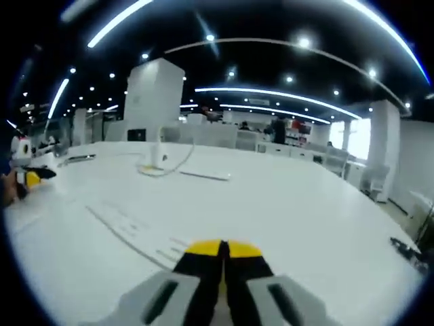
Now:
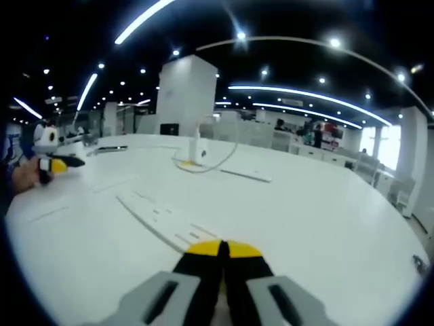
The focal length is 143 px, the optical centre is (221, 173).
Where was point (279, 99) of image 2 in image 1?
[245, 99]
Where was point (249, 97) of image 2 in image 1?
[216, 98]
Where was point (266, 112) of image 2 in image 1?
[233, 113]
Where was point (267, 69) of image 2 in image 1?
[234, 70]
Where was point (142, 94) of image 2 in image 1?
[110, 99]
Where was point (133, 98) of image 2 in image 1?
[101, 104]
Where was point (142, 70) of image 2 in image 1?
[111, 75]
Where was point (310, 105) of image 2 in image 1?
[277, 104]
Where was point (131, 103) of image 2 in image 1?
[100, 109]
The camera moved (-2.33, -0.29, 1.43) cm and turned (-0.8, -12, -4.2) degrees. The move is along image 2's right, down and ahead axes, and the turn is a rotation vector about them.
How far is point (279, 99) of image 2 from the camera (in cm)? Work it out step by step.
Same point in image 1: (245, 99)
Lens distortion: too large to triangulate
Estimated depth ≈ 445.1 cm
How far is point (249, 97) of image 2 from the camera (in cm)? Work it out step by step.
Same point in image 1: (216, 98)
Lens distortion: too large to triangulate
Estimated depth ≈ 475.9 cm
